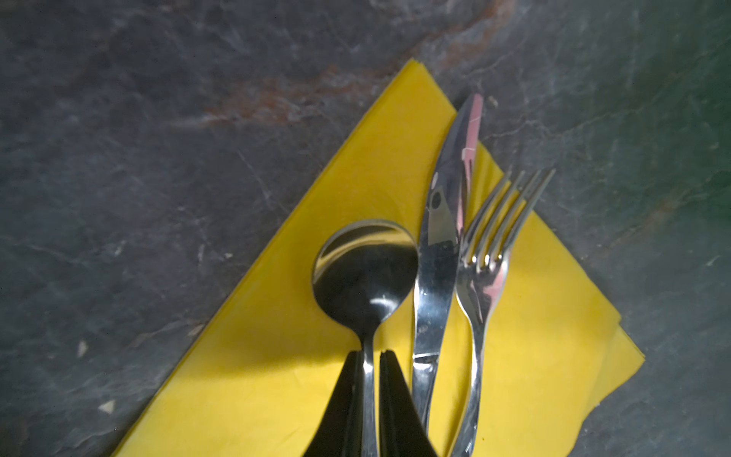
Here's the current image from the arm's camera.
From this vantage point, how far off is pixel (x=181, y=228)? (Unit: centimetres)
7.6 centimetres
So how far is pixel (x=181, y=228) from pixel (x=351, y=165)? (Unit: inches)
2.1 inches
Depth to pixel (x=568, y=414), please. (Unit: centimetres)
14.5 centimetres
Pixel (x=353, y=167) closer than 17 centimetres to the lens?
Yes
